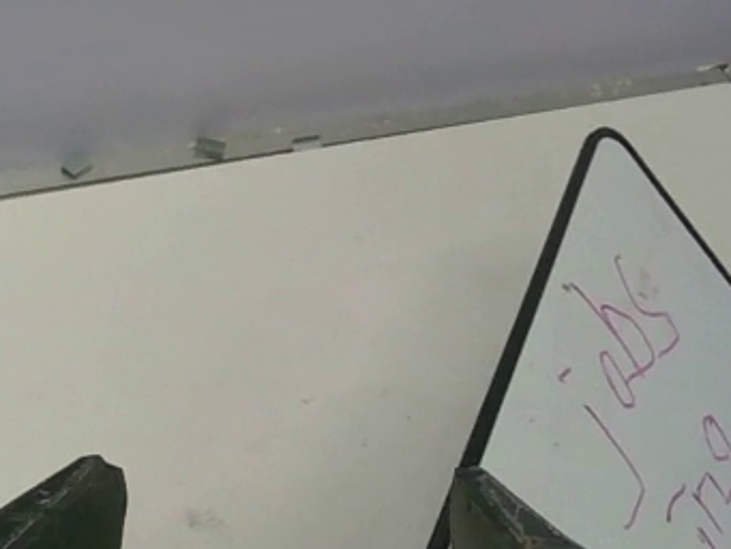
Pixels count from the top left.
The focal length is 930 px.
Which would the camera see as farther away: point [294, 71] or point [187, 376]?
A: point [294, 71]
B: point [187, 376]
A

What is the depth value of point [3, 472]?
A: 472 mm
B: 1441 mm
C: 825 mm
A

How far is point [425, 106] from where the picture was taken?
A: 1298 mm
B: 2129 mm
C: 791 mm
C

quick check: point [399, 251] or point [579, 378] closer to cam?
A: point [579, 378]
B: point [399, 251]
A

